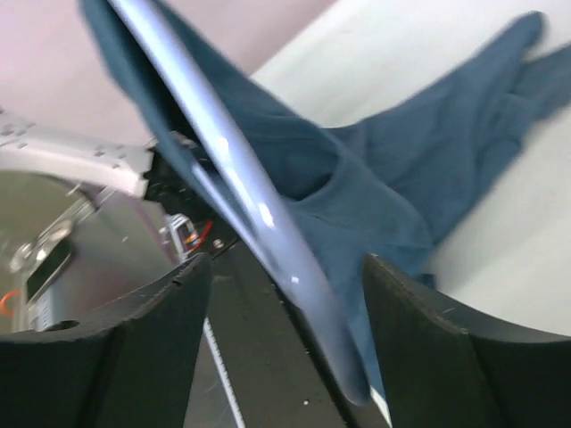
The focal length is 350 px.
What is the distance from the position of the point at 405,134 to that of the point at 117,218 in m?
0.631

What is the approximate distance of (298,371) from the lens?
1.443ft

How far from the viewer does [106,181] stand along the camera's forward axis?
49.1cm

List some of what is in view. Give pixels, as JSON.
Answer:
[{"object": "hanger", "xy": [241, 177]}]

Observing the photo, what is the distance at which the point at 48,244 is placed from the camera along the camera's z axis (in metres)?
0.858

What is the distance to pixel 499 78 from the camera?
422mm

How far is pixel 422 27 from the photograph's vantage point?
58.3cm

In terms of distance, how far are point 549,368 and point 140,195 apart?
530mm

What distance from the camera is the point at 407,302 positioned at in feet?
0.301

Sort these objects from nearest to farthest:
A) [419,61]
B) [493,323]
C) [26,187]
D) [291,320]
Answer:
[493,323]
[291,320]
[419,61]
[26,187]

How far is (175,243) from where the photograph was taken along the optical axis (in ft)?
2.118

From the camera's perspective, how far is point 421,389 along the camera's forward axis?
0.082 m

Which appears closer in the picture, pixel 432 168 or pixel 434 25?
pixel 432 168

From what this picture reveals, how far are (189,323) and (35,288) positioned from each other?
2.970 feet

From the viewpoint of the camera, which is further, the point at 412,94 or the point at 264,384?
the point at 412,94

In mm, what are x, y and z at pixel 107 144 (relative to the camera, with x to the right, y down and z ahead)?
(-260, -103, 494)

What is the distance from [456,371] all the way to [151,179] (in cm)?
49.9

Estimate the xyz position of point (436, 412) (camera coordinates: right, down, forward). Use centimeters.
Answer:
(3.2, 4.3, 7.6)
